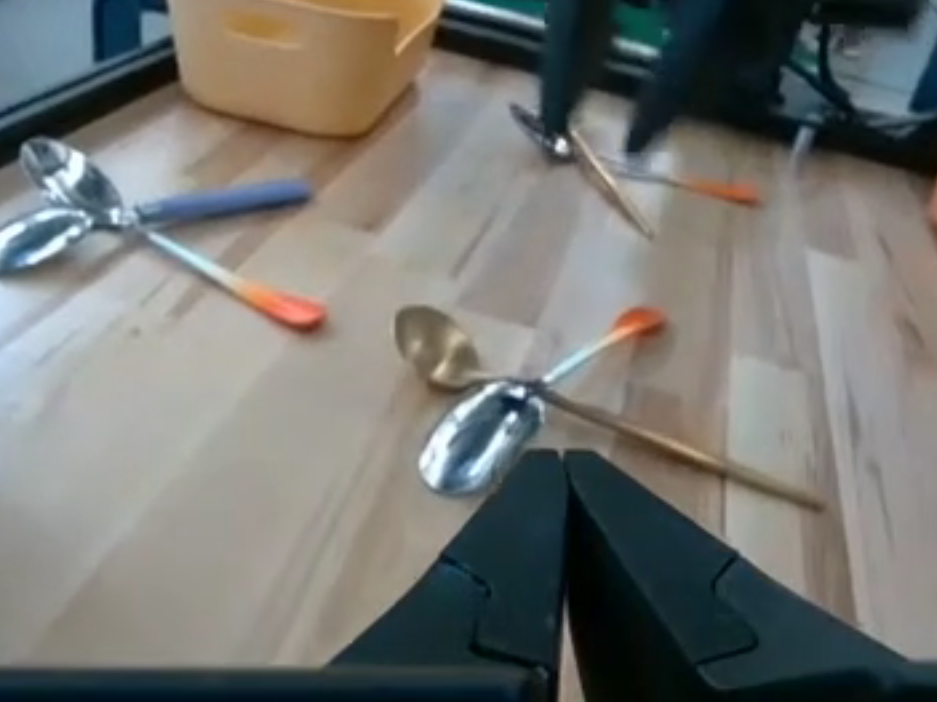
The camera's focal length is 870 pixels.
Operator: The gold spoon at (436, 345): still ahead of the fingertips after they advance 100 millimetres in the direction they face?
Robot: Yep
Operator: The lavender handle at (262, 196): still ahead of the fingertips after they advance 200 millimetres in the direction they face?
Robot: Yep
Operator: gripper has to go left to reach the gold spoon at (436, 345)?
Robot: Yep
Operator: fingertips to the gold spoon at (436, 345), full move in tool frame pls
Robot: Go 3.1 centimetres left, 6.3 centimetres down and 22.4 centimetres forward.
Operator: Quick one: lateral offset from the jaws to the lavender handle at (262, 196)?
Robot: I'd say 12.3 centimetres left.
